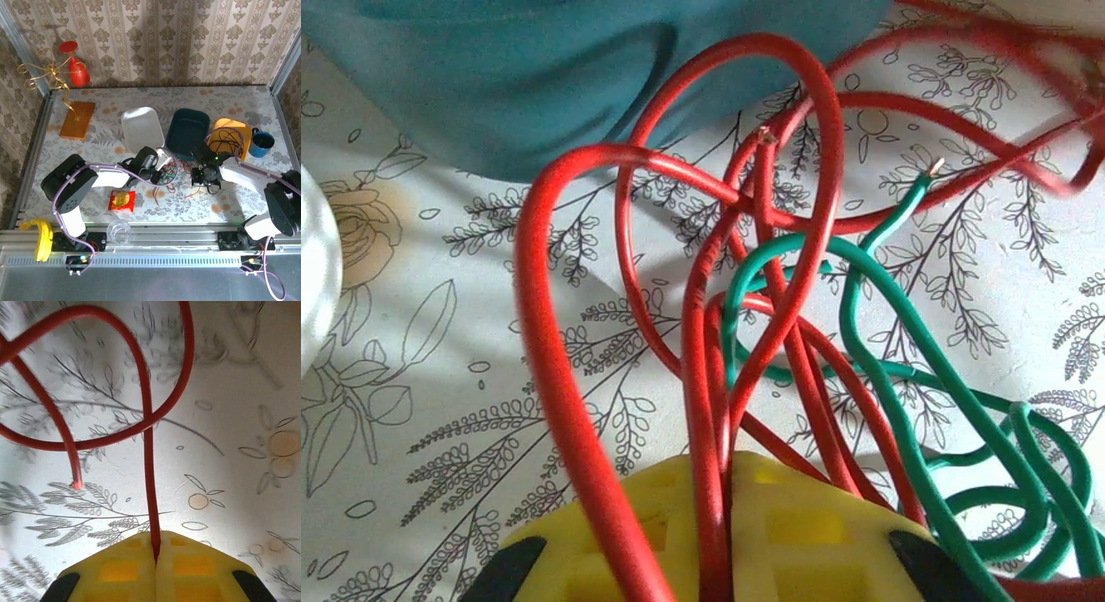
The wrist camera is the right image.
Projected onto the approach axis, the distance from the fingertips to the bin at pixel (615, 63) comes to 2.8 cm.
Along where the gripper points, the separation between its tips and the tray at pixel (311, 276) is 1.4 cm.
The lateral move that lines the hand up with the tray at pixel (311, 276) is 7.6 cm left.
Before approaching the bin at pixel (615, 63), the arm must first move 1.8 cm left and 7.2 cm up.
